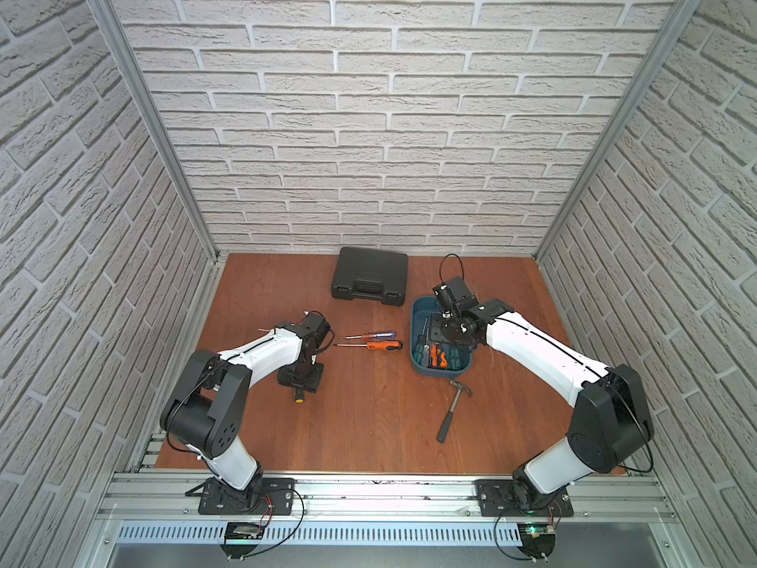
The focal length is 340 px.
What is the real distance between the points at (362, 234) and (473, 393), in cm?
62.6
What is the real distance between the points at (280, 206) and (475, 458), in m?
0.911
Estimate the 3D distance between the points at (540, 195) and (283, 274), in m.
0.869
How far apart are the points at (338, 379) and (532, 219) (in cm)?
82.7
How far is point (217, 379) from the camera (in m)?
0.515
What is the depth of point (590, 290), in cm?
100.7
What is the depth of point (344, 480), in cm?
78.7
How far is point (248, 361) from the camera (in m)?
0.520
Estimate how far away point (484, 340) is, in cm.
61.6
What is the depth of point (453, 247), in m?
1.254
